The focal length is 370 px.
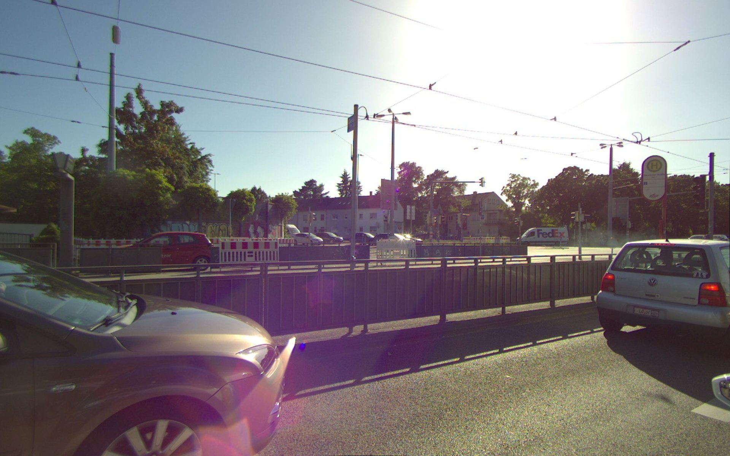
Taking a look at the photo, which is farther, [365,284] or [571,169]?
[571,169]

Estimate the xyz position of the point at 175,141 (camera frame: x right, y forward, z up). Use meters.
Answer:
(-23.16, 45.13, 10.32)

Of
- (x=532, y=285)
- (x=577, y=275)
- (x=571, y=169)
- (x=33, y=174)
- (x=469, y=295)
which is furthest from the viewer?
(x=571, y=169)

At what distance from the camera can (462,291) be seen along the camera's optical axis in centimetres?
622

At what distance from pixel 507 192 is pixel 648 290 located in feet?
241

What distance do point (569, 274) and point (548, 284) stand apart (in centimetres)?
72

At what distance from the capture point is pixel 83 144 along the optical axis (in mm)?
23134

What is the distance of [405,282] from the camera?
5.54 meters

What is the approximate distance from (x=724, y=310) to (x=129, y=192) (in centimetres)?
2240

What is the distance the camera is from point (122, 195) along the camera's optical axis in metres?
19.1

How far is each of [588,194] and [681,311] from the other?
2605 inches

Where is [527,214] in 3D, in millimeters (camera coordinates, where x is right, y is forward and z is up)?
(26062, 60949, 2530)

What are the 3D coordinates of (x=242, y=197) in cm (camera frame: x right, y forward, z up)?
(-805, 2408, 206)

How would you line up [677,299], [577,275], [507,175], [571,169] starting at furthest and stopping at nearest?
[507,175] > [571,169] > [577,275] > [677,299]

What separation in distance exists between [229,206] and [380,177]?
1487 cm

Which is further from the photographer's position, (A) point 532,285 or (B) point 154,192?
(B) point 154,192

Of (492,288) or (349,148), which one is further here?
(492,288)

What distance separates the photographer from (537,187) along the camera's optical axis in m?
75.5

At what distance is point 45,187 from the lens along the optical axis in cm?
3538

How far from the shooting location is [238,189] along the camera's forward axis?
24.3m

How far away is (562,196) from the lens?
216 ft

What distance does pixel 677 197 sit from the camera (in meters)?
69.9

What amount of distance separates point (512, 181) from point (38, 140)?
72379mm
